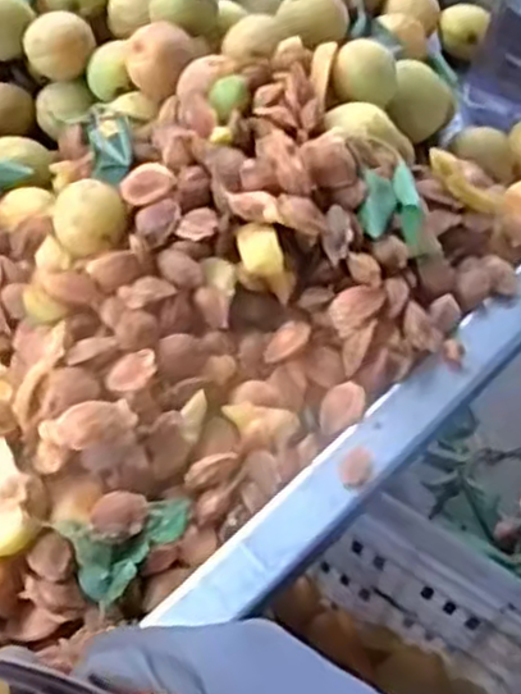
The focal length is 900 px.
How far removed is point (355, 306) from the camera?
0.405m

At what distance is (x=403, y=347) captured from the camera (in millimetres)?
406

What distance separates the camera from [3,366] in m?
0.414

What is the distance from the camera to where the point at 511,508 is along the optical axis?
2.884ft

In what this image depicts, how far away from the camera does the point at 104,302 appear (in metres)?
0.407

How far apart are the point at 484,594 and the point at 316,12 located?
0.366 m

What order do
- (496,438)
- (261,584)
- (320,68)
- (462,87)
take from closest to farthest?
(261,584)
(320,68)
(462,87)
(496,438)

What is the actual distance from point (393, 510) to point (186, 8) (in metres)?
0.323

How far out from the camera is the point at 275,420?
0.385 metres

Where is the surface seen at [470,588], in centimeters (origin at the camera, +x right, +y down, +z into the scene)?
(13.0, 14.8, 56.5)

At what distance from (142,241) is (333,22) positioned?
0.663ft

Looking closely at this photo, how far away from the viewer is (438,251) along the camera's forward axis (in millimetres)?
425

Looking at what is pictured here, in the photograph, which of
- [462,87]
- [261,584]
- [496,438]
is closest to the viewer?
[261,584]

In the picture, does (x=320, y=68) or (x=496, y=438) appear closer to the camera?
(x=320, y=68)

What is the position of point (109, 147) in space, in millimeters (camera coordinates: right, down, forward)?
(-74, -97, 438)

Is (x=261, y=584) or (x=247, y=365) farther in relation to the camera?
(x=247, y=365)

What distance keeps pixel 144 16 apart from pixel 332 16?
0.110 metres

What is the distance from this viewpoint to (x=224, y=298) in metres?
0.407

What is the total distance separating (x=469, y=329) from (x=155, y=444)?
0.158 meters

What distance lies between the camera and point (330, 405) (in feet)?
1.304

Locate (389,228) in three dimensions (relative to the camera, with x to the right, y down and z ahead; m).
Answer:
(0.060, -0.055, 0.414)

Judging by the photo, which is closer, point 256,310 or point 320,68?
point 256,310

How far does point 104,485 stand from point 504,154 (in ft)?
0.979
